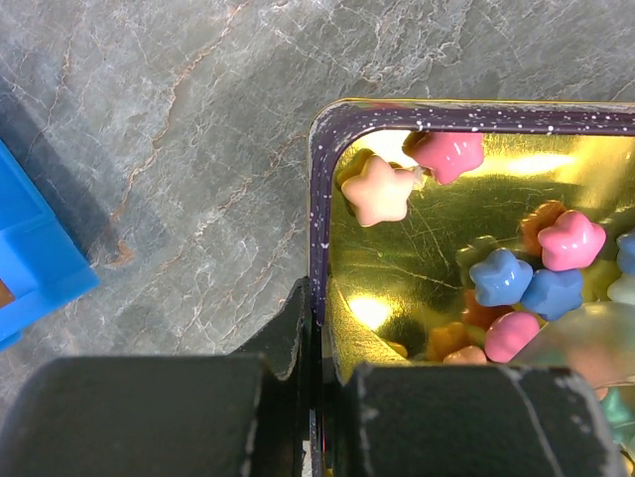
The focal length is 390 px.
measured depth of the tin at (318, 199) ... 4 in
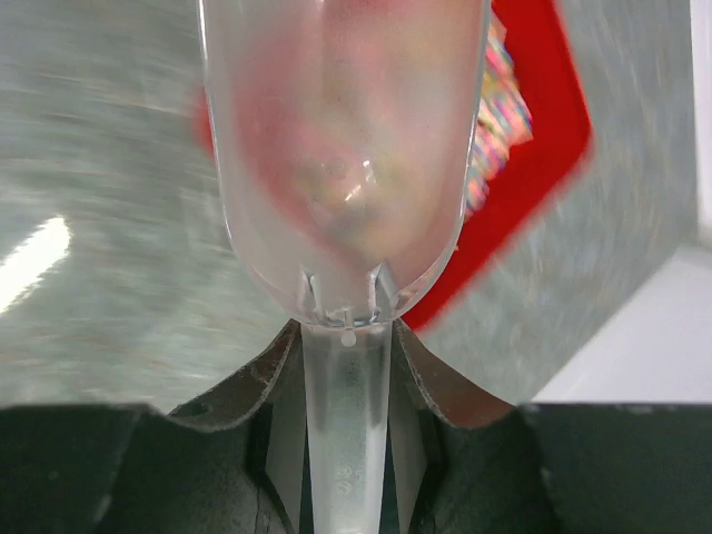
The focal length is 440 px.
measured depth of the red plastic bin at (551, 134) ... 12 in
